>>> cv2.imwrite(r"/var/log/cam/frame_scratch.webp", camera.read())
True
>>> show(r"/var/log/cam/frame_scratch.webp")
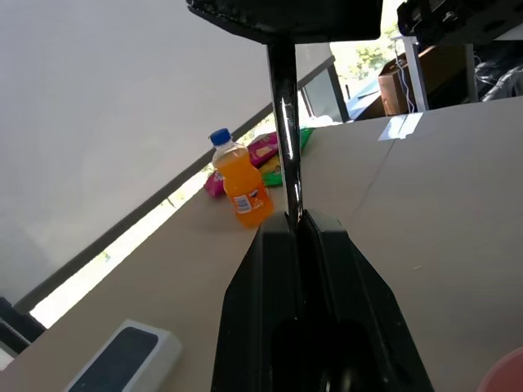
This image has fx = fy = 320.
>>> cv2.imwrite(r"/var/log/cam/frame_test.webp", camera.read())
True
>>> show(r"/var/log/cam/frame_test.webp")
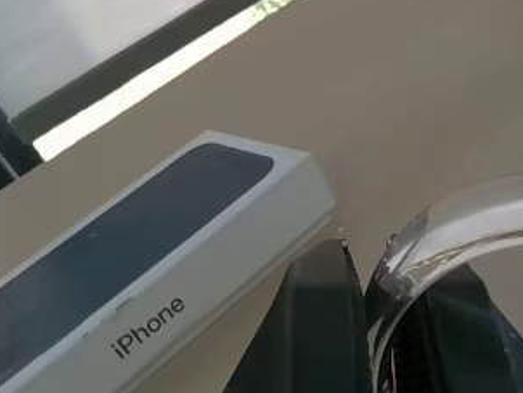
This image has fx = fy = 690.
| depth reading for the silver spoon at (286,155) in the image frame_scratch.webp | 97 millimetres |
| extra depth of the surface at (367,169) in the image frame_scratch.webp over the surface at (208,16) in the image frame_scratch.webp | 452 millimetres |
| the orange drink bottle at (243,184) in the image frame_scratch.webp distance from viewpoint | 508 millimetres |
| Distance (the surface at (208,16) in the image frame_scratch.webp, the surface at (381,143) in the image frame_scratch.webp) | 561 millimetres |
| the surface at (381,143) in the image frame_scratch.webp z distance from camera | 599 millimetres |
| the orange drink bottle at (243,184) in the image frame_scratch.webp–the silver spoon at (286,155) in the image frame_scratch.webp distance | 413 millimetres |
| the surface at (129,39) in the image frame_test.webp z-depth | 729 millimetres |
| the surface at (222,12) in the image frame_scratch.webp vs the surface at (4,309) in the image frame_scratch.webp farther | the surface at (4,309) in the image frame_scratch.webp |
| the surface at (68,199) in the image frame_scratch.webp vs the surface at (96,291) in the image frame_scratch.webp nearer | the surface at (96,291) in the image frame_scratch.webp |
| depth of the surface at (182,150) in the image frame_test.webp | 344 millimetres |
